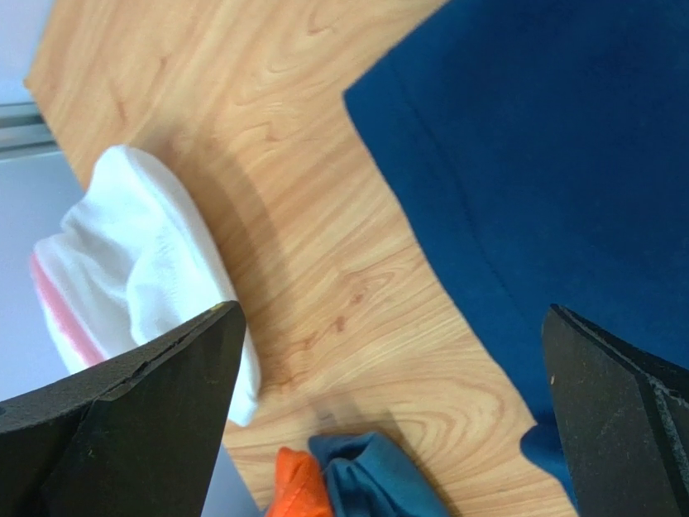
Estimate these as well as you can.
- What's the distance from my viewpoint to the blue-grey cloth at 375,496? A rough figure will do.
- 27 cm
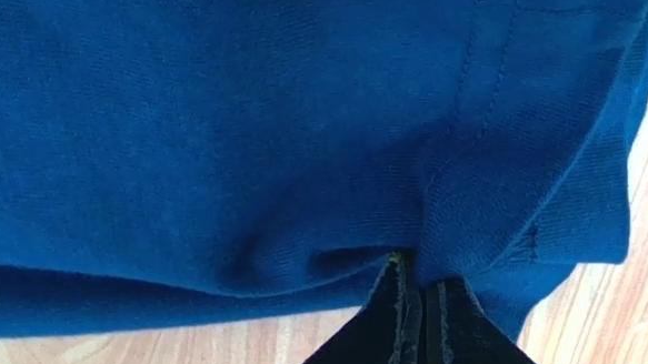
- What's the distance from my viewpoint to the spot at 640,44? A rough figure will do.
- 13 cm
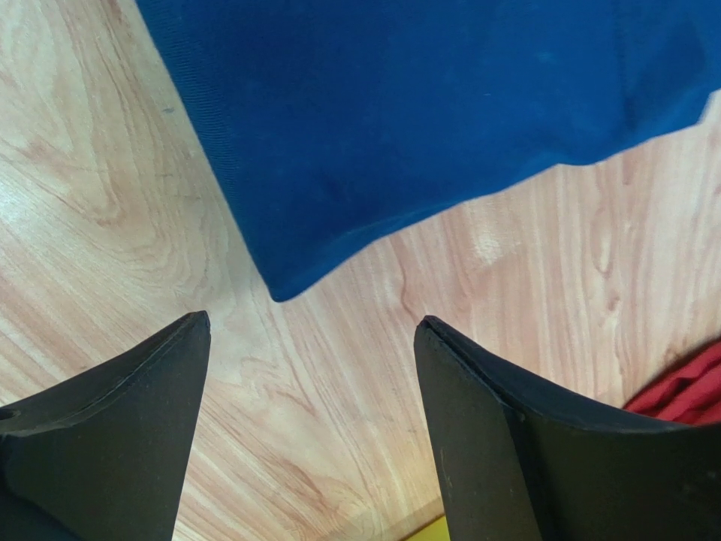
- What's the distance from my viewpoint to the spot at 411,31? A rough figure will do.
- 14 cm
